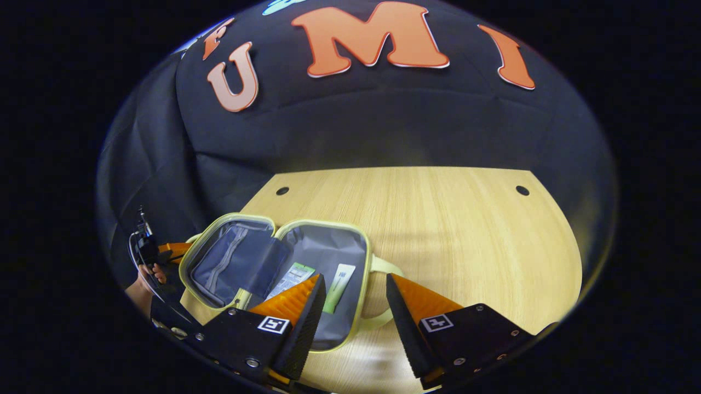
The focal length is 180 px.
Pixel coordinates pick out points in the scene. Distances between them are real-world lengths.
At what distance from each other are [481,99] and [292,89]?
51.1 centimetres

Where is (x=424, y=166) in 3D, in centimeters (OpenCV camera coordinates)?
(24.5, -13.6, 55.2)

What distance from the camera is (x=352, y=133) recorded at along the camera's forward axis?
47.3 centimetres

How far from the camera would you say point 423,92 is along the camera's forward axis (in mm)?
323

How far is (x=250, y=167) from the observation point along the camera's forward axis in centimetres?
63.8

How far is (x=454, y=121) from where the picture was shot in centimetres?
36.4

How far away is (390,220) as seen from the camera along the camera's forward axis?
409mm

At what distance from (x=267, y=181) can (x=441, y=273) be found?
72.6 cm

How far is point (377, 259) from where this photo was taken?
280mm

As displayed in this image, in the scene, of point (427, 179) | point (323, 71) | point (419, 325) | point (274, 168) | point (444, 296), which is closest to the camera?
point (419, 325)

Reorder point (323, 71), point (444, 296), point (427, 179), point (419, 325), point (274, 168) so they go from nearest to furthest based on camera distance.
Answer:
point (419, 325) < point (444, 296) < point (323, 71) < point (427, 179) < point (274, 168)

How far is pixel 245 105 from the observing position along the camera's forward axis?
41.3 cm

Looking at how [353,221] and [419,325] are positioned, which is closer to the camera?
[419,325]

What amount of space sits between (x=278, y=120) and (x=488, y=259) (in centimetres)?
69.6

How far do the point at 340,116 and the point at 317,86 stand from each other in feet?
0.402

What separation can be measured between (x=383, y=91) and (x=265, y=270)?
1.693ft

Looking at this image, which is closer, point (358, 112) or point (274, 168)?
point (358, 112)

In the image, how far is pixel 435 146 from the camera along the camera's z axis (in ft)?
1.486

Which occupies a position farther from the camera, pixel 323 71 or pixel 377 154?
pixel 377 154

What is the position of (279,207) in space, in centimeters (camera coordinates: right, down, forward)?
(-23.1, 2.1, 51.5)

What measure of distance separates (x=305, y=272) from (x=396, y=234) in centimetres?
21.4

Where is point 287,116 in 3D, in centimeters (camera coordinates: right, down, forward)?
(-19.7, -29.1, 44.5)

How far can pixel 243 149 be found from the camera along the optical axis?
1.837 feet
